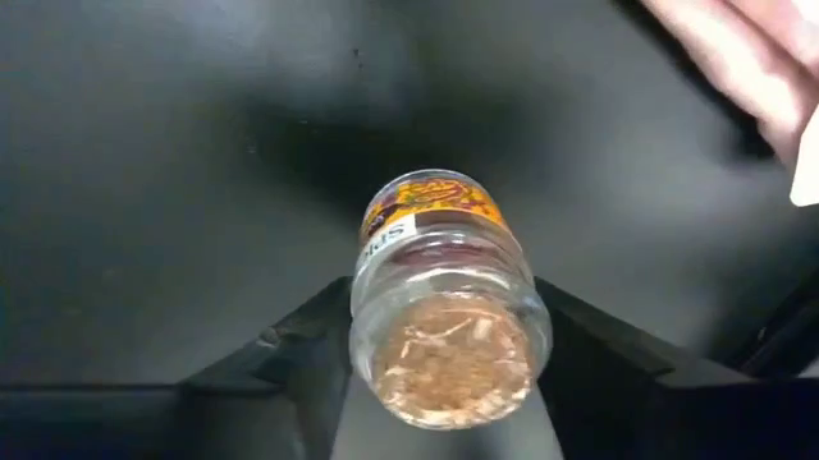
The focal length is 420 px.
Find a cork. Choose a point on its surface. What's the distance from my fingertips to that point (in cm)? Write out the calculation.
Where the fingertips would meet: at (447, 299), depth ≈ 10.9 cm
Cork: at (453, 366), depth ≈ 7.5 cm
Forward = object depth − fingertip depth = 7.5 − 10.9 = -3.4 cm
Right of the fingertips ≈ -0.2 cm
Down from the fingertips ≈ 0.6 cm
Total distance = √(forward² + right² + down²) = √((-3.4)² + (-0.2)² + 0.6²) = 3.5 cm
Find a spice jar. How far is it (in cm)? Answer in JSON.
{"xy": [451, 331], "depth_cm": 7.2}
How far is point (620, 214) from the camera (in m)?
0.13
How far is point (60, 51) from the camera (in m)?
0.11
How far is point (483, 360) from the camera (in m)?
0.07
